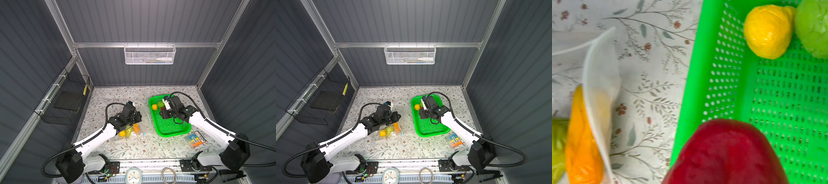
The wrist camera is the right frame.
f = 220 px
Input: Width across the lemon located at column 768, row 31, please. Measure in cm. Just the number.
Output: 5.3
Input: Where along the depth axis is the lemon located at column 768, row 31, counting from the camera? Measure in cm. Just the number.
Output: 22.7
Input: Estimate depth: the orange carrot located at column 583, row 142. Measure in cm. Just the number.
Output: 26.1
